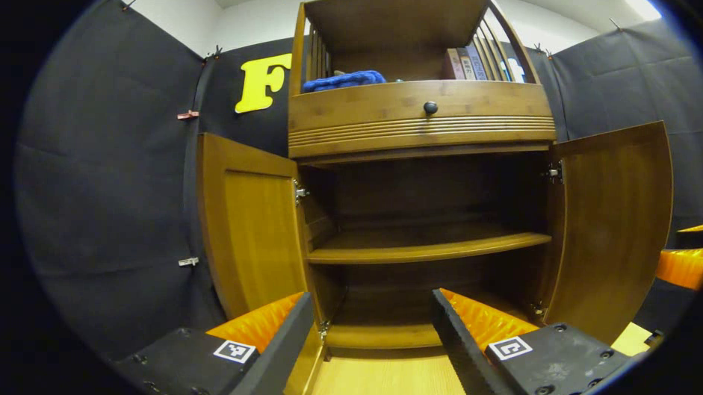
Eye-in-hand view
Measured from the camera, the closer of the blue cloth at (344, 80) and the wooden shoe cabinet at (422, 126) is the wooden shoe cabinet.
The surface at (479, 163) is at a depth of 70.4 cm.
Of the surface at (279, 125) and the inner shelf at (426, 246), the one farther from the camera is the surface at (279, 125).
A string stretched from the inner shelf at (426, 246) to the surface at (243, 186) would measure 38.9 cm.
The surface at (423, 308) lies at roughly 64.8 cm from the camera.
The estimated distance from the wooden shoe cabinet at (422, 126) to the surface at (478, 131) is 10.9 cm.
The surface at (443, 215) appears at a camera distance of 73.4 cm.
